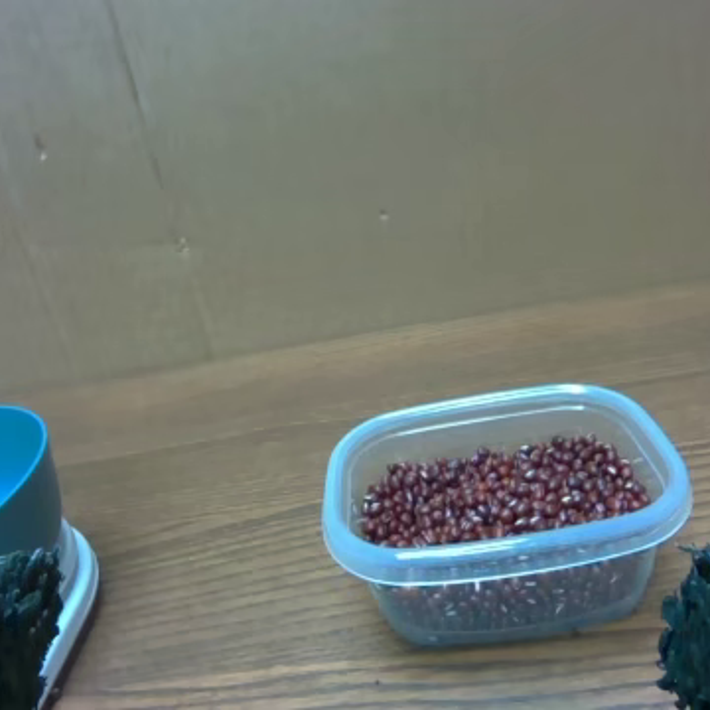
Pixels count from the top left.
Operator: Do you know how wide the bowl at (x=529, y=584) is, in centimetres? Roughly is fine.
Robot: 15 cm
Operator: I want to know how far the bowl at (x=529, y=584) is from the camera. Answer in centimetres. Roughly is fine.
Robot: 26 cm
